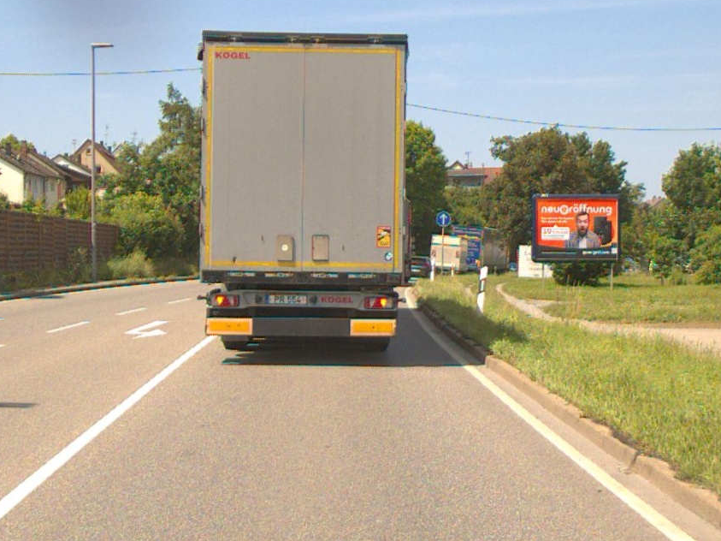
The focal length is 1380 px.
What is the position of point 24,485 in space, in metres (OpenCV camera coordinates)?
(-2.12, 1.29, 8.71)

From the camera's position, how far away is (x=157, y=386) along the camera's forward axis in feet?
48.6

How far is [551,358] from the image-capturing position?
16.1m

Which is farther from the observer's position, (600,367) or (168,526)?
(600,367)

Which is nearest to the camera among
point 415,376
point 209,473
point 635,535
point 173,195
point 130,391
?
point 635,535

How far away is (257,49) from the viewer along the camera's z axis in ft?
55.1

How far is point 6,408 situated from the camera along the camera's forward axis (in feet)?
41.5

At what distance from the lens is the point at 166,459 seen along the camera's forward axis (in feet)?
32.4

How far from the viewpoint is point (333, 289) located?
20.4 meters

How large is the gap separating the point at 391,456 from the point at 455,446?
71 centimetres

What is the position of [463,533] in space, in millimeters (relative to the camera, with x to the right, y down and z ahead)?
(545, 1334, 7383)

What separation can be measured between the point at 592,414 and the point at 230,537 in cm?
501

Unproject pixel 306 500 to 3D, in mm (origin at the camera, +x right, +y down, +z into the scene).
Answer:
(-327, 1315, 8332)

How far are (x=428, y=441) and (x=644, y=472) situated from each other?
2198 mm

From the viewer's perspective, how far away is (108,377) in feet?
51.3

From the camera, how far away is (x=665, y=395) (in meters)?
11.9

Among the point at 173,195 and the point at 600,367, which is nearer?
the point at 600,367

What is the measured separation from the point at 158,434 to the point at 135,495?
8.92 feet

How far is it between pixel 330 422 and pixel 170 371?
491cm

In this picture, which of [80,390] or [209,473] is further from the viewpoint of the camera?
[80,390]

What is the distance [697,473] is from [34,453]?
184 inches

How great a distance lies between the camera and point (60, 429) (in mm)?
11296

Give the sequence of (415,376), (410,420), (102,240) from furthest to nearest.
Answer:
1. (102,240)
2. (415,376)
3. (410,420)
